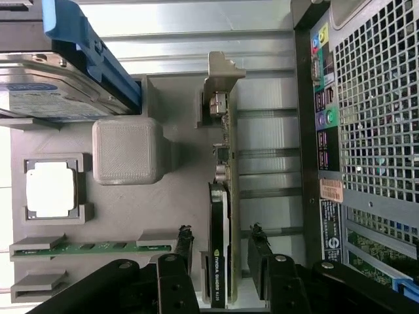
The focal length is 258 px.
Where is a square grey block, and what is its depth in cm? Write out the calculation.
Position in the image: (123, 150)
Opposite edges: (135, 116), (135, 184)
Apparent span = 184 − 116 = 68 px
True span ≈ 3.0 cm
Depth = focal length × true span / apparent span = 258 × 3.0 / 68 = 11.4 cm
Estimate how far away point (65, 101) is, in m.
0.168
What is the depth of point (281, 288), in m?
0.083
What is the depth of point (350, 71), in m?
0.184
